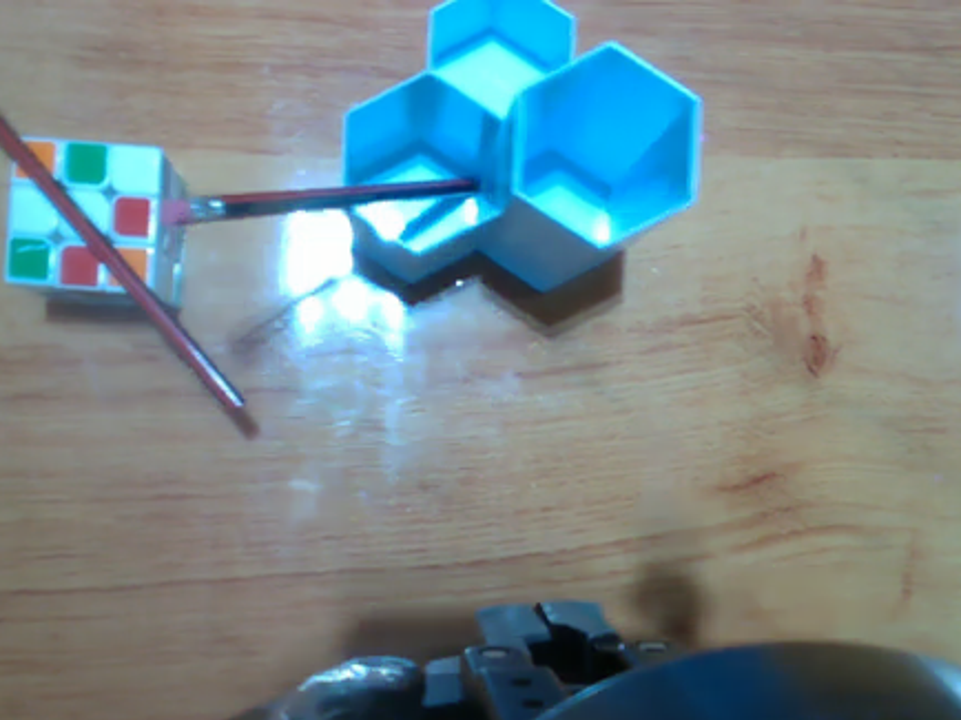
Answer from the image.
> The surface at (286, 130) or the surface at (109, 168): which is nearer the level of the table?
The surface at (286, 130)
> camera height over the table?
16.8 inches
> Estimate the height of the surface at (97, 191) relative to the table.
2.2 inches
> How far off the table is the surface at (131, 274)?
2.4 inches
